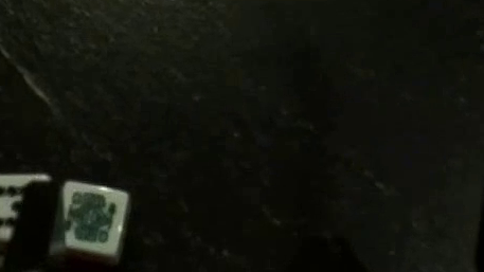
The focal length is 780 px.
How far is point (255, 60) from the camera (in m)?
0.209
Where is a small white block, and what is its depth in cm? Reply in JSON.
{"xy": [93, 204], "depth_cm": 18.3}
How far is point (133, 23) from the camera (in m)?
0.215
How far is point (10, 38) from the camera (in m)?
0.215
